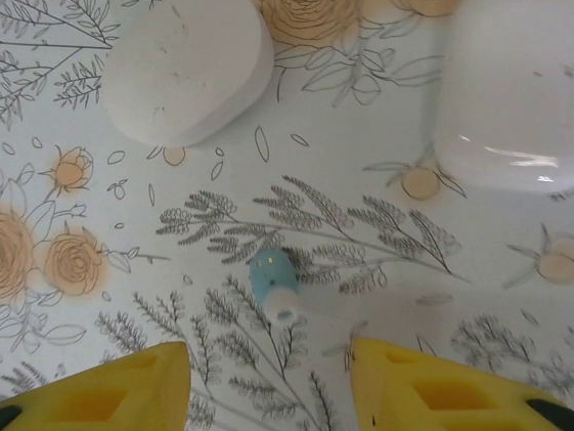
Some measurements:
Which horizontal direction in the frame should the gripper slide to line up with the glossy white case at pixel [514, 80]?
right
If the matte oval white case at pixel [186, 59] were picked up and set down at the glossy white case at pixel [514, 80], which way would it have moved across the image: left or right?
right
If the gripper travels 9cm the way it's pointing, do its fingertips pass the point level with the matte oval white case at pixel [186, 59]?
yes
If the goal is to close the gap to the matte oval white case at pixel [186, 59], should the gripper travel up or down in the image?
up
